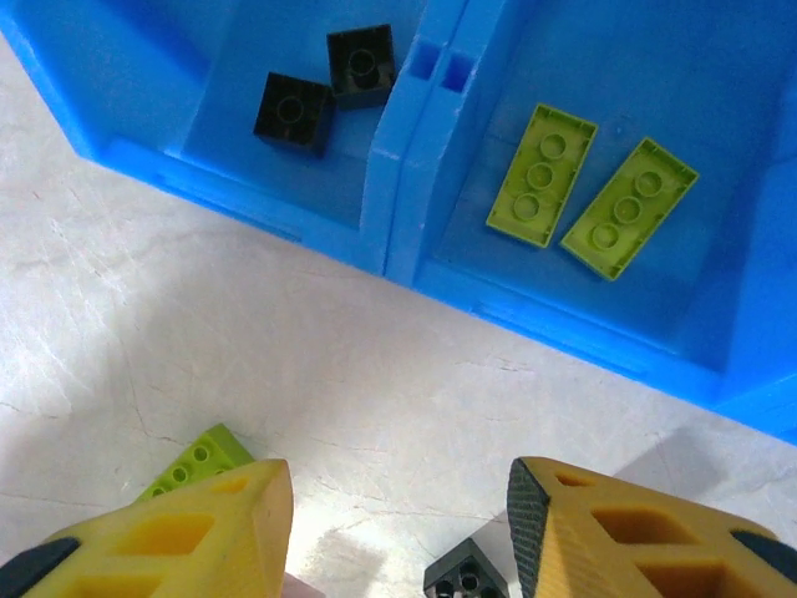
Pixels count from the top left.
Which way should I push the green brick at column 214, row 454 to get it farther from the lime-green lego at column 557, row 137: right or left, from the camera's view?

left

Facing the same way as the lens, would the lime-green lego at column 557, row 137 be off to your right or left?

right

If you pan a magnifier upward starting at the photo's bottom edge, which of the green brick at column 214, row 454 or the lime-green lego at column 557, row 137 does it pass over first?

the green brick

